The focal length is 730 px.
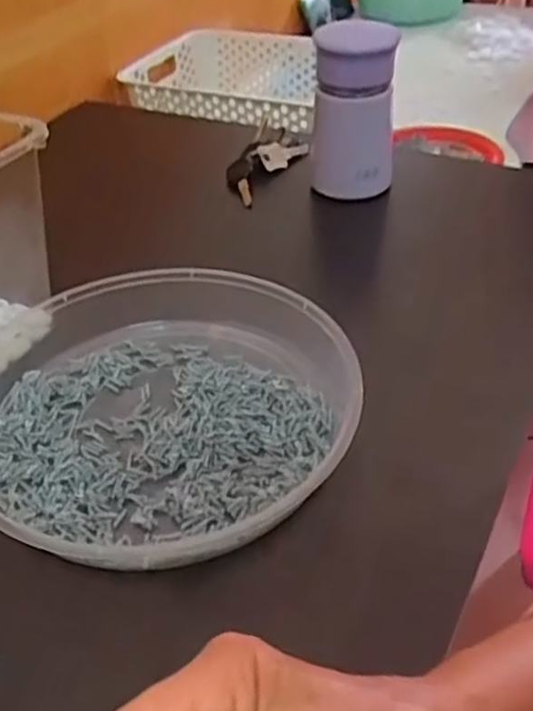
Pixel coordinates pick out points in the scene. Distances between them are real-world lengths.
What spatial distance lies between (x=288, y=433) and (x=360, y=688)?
0.208 meters

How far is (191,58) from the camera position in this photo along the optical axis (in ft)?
3.621

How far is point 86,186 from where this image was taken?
839mm

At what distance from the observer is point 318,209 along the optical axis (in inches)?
27.92

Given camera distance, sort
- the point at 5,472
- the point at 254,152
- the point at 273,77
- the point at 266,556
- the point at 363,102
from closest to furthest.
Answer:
the point at 266,556
the point at 5,472
the point at 363,102
the point at 254,152
the point at 273,77

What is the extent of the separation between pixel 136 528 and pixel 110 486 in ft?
0.112

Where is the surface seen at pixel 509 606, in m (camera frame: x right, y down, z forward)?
(0.381, 0.394, 1.133)

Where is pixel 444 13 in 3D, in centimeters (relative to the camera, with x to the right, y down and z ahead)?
(37.0, -71.0, 155.4)

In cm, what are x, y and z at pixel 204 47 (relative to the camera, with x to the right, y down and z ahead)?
(-9.0, -45.0, 108.2)

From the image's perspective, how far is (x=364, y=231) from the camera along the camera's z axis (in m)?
0.728

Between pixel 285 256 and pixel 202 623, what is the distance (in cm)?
49.5

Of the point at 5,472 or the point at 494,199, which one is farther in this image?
the point at 494,199

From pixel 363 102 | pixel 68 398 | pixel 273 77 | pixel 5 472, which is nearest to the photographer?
pixel 5 472

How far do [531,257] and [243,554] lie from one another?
1.675 ft

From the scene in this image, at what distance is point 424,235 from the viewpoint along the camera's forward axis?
2.378ft

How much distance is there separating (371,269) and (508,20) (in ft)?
2.873

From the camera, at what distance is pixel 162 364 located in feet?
1.605

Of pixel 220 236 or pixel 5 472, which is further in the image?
pixel 220 236

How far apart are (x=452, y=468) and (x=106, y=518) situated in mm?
192

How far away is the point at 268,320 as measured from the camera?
50.9 centimetres

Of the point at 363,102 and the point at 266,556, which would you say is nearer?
the point at 266,556

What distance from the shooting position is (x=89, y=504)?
39.2 cm

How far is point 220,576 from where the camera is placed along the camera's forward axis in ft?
1.203
